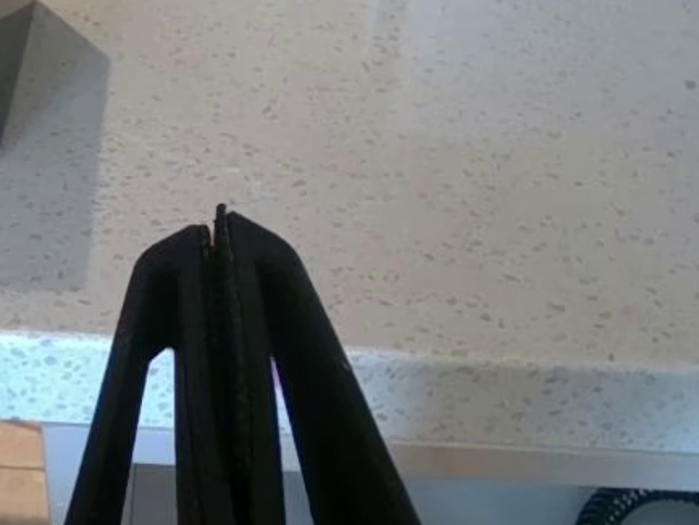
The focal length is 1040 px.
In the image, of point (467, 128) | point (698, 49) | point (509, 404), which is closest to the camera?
point (509, 404)

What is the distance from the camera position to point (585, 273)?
359 mm

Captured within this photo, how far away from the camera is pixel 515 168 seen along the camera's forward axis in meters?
0.397

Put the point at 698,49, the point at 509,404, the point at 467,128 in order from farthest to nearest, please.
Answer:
the point at 698,49, the point at 467,128, the point at 509,404

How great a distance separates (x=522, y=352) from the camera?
32.7cm

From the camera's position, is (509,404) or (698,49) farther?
(698,49)

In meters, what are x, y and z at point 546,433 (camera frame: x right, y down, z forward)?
(0.059, 0.054, 0.344)

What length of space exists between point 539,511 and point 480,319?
1.579ft

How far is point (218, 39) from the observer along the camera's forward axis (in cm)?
44.1

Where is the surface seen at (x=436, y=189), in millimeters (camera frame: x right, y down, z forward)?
(28, -25, 381)

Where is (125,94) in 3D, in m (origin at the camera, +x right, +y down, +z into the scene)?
(-0.089, -0.066, 0.401)

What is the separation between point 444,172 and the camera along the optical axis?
0.390m

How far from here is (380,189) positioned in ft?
1.235

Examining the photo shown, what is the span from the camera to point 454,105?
424mm

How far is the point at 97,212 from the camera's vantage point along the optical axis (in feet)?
1.136

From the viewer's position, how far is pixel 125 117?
1.279ft

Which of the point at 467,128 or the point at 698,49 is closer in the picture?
the point at 467,128

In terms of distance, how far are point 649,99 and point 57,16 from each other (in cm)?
24.6

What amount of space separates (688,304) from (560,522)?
0.456 meters

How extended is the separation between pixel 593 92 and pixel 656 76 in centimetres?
3.3

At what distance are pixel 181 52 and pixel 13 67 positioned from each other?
75mm

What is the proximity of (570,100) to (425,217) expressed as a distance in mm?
101
